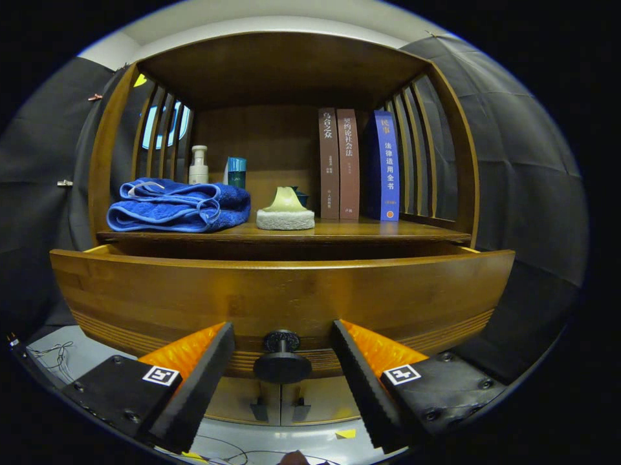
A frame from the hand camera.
(1) How far apart, point to point, are the folded blue towel at (178, 205) and pixel (196, 235)?
A: 8.2 cm
B: 5.2 cm
C: 12.8 cm
Solution: B
(2) Is the camera more than 7.6 cm away from the wooden drawer at (280, 294)?
A: No
B: Yes
Solution: B
(3) How much more depth does the white pump bottle at (198, 165) have than the folded blue towel at (178, 205)?
A: 5.5 cm
B: 9.9 cm
C: 17.9 cm
Solution: C
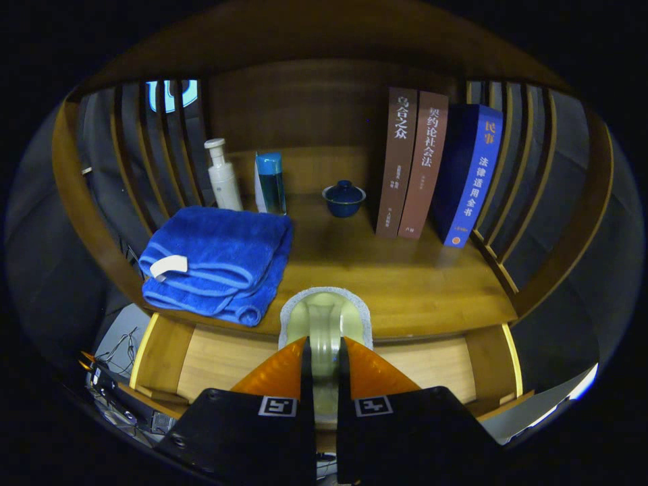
(4) How far apart, point to point, are the folded blue towel at (217, 264) and pixel (370, 378)?
A: 11.8 cm
B: 19.8 cm
Solution: B
(5) Is the camera more than 20 cm away from the small lidded blue cup at (344, 198)?
A: Yes
B: No
Solution: A
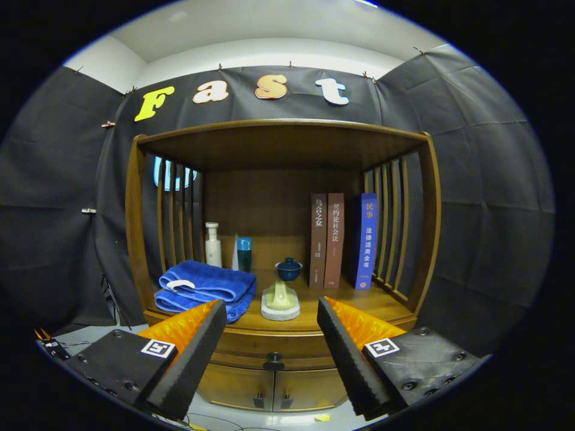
(6) How far apart, point to point, are the folded blue towel at (206, 287) and the countertop at (371, 302)?
A: 18.4 cm
B: 9.8 cm
C: 64.3 cm
D: 34.4 cm
Solution: D
(7) Is the camera more than 10 cm away from the drawer at (274, 346)?
A: No
B: Yes
Solution: B
